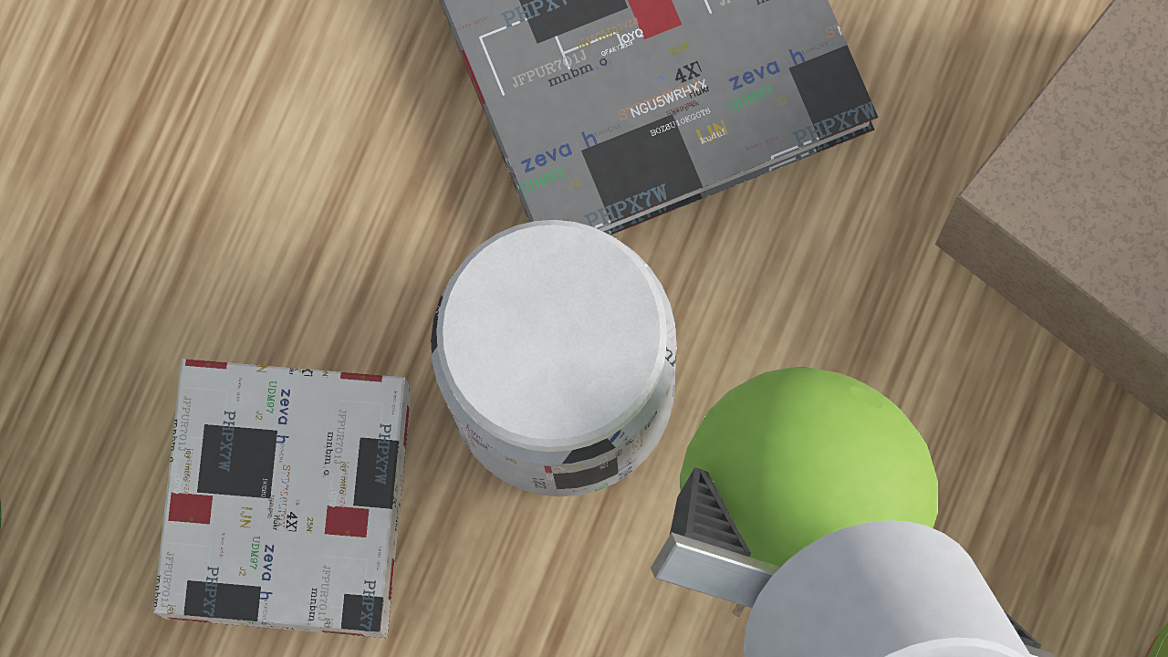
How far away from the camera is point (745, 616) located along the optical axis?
3.370 feet

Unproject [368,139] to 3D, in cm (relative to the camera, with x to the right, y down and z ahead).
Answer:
(-7.3, -6.4, 105.7)

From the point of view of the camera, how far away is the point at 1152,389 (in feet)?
3.309

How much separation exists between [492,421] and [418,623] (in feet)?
0.409

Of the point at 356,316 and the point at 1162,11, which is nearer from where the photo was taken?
the point at 1162,11

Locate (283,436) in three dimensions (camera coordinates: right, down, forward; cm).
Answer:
(-9.7, 3.5, 101.1)

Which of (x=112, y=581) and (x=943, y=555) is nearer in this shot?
(x=943, y=555)

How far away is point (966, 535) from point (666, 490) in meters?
0.100

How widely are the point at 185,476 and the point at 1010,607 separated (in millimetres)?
273

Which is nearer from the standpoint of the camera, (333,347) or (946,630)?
(946,630)

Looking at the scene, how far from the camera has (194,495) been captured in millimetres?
1008

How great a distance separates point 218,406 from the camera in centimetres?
101.3

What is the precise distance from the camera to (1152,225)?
967 millimetres

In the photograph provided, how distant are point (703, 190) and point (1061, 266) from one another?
139mm

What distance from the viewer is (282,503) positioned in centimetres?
100.7

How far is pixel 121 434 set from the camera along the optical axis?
1042 millimetres

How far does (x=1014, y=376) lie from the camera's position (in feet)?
3.407
